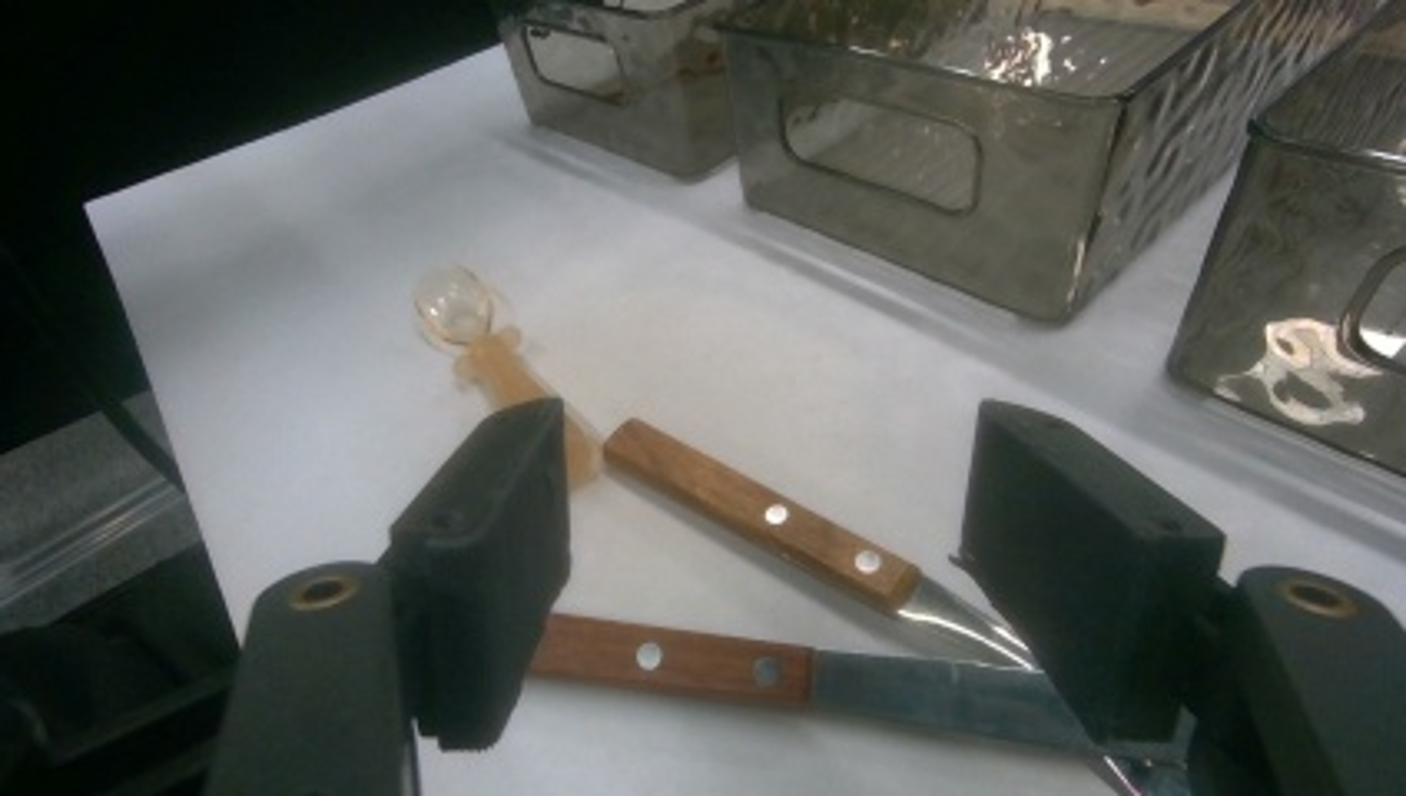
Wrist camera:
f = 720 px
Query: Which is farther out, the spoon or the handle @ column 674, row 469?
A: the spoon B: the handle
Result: A
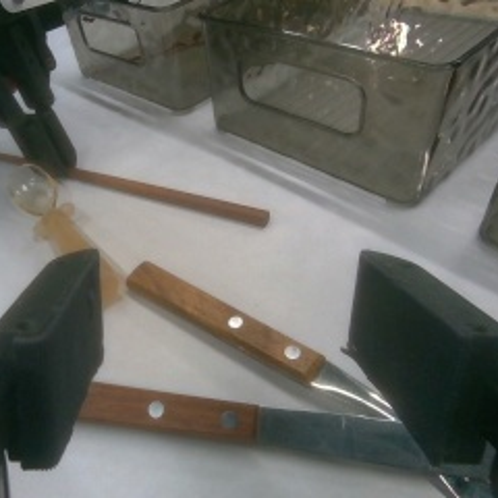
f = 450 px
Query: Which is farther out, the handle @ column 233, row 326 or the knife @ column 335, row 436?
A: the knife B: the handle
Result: B
